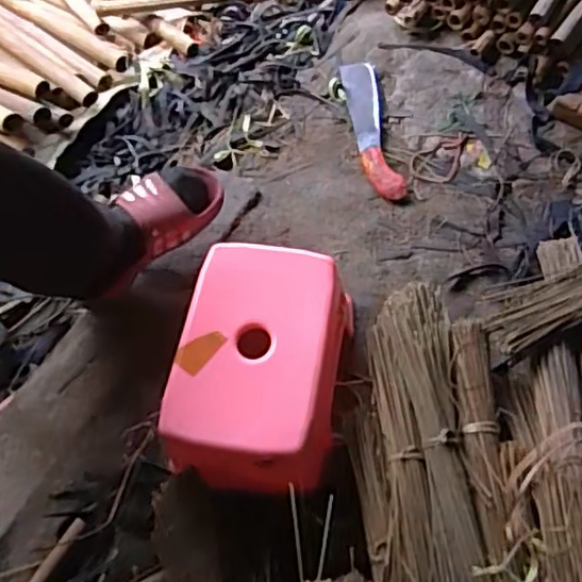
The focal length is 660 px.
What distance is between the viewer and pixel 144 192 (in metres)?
0.94

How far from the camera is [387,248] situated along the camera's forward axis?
102.7 cm

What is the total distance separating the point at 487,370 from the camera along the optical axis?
83.2cm

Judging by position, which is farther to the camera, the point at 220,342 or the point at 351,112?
the point at 351,112

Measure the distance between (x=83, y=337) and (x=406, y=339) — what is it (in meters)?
0.47

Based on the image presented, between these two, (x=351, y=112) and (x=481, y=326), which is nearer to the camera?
(x=481, y=326)

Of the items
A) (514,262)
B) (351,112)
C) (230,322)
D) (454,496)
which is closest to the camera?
(454,496)

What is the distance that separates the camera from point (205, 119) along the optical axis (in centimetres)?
123.6

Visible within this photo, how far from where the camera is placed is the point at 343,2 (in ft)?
4.35

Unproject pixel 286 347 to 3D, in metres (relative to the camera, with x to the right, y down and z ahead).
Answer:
(-0.003, 0.062, 0.824)

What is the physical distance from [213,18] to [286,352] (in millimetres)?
834

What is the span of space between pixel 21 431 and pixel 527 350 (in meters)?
0.67

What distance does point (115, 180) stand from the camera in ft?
3.94

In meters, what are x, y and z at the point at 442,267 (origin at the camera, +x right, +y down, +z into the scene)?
(0.232, -0.039, 1.007)

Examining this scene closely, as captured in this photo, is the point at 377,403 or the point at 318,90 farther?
the point at 318,90

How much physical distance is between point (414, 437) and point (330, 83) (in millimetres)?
667

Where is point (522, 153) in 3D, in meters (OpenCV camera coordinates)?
(0.394, -0.232, 1.074)

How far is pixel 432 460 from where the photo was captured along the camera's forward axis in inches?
30.80

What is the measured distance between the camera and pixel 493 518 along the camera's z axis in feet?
2.49

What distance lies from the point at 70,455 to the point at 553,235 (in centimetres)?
75.1

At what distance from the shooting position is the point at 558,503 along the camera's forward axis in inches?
26.27

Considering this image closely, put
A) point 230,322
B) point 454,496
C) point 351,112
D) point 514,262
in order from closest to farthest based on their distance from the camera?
point 454,496, point 230,322, point 514,262, point 351,112

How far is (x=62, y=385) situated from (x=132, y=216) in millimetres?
248
